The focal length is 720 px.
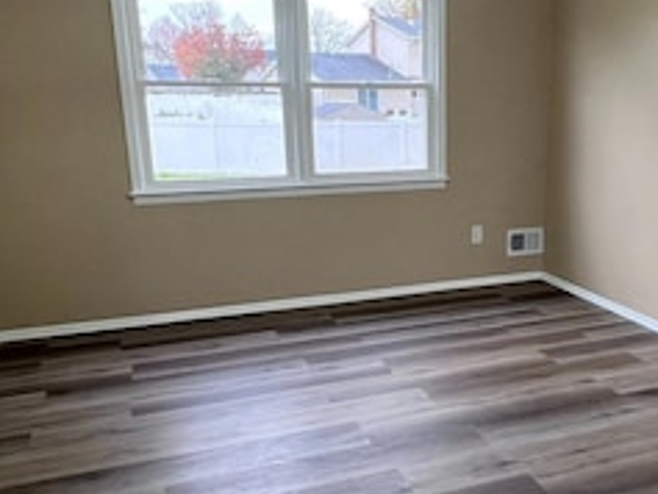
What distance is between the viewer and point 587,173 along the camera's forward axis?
14.8ft

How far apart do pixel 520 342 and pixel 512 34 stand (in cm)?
212

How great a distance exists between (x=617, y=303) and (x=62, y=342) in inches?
129

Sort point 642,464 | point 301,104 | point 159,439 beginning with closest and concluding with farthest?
point 642,464 → point 159,439 → point 301,104

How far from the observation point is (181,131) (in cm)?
440

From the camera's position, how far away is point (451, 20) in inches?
180

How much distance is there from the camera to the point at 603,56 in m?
4.23

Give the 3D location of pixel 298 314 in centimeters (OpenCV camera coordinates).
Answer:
(-15, 43, 456)

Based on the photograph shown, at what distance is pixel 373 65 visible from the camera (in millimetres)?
4587

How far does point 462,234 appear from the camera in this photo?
16.0ft

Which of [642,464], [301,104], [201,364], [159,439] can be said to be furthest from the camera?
[301,104]

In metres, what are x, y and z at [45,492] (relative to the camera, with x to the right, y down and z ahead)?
(-0.95, 0.86, 2.68)

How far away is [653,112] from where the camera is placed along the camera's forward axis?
382 centimetres

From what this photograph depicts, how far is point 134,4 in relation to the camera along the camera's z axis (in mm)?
4198

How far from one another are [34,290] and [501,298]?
2.79 meters

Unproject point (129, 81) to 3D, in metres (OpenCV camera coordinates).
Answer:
(-1.04, -0.90, 4.25)

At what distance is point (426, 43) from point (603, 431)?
283cm

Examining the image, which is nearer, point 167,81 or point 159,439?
point 159,439

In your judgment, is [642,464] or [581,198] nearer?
[642,464]

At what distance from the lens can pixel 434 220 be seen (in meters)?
4.82

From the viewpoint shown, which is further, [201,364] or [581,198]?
[581,198]

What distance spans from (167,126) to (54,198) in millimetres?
723

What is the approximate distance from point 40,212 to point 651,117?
3423 mm
